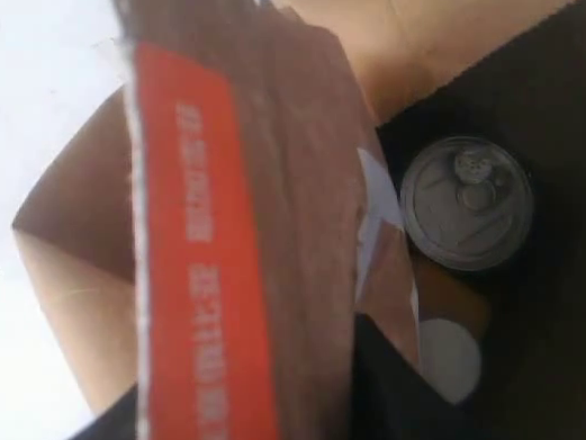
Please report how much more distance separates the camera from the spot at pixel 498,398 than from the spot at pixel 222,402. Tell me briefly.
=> 18.7 cm farther.
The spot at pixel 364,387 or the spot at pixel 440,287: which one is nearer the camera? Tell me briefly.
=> The spot at pixel 364,387, I think.
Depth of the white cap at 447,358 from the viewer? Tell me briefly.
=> Looks like 24.3 cm.
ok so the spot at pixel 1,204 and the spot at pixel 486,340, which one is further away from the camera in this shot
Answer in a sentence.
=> The spot at pixel 1,204 lies farther out.
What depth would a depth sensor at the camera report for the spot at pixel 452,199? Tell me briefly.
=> Maybe 28.1 cm.
